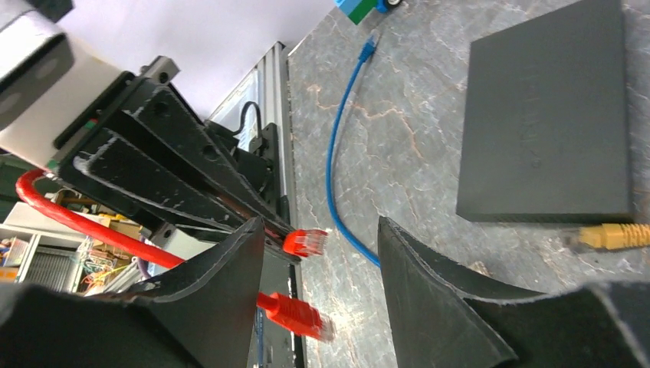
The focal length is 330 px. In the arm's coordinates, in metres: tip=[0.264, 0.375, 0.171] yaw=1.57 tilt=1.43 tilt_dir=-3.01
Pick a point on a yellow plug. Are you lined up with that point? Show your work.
Yellow plug: at (612, 237)
Going straight down, the gripper lands at: (469, 280)
Gap right in the image ≈ 0.093 m
Gap up in the image ≈ 0.007 m
Image right, in the arm's axes = (cos(yaw), sin(yaw)) = (cos(1.57), sin(1.57)) = (0.001, 1.000)
Image up, in the arm's axes = (-sin(yaw), cos(yaw)) = (-1.000, 0.001)
Move = gap right * image right + gap up * image up = 0.093 * (0.001, 1.000) + 0.007 * (-1.000, 0.001) = (-0.007, 0.093) m
Goal = tip + move = (0.264, 0.375) + (-0.007, 0.093) = (0.257, 0.468) m
Length of the move = sqrt((-0.007)^2 + 0.093^2) = 0.093 m
Lined up (within 0.02 m)? 0.093 >= 0.02, so no
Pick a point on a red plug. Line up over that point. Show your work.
Red plug: at (292, 313)
Going straight down, the gripper lands at: (469, 280)
Gap right in the image ≈ -0.022 m
Gap up in the image ≈ -0.037 m
Image right, in the arm's axes = (cos(yaw), sin(yaw)) = (cos(1.57), sin(1.57)) = (0.001, 1.000)
Image up, in the arm's axes = (-sin(yaw), cos(yaw)) = (-1.000, 0.001)
Move = gap right * image right + gap up * image up = -0.022 * (0.001, 1.000) + (-0.037) * (-1.000, 0.001) = (0.037, -0.022) m
Goal = tip + move = (0.264, 0.375) + (0.037, -0.022) = (0.301, 0.353) m
Length of the move = sqrt(0.037^2 + (-0.022)^2) = 0.043 m
Lined up to begin with (within 0.02 m)? 0.043 >= 0.02, so no
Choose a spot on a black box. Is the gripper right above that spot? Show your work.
Black box: at (545, 161)
Going straight down, the gripper lands at: (469, 280)
Gap right in the image ≈ 0.076 m
Gap up in the image ≈ 0.061 m
Image right, in the arm's axes = (cos(yaw), sin(yaw)) = (cos(1.57), sin(1.57)) = (0.001, 1.000)
Image up, in the arm's axes = (-sin(yaw), cos(yaw)) = (-1.000, 0.001)
Move = gap right * image right + gap up * image up = 0.076 * (0.001, 1.000) + 0.061 * (-1.000, 0.001) = (-0.061, 0.076) m
Goal = tip + move = (0.264, 0.375) + (-0.061, 0.076) = (0.203, 0.451) m
Length of the move = sqrt((-0.061)^2 + 0.076^2) = 0.097 m
Lined up (within 0.02 m)? 0.097 >= 0.02, so no
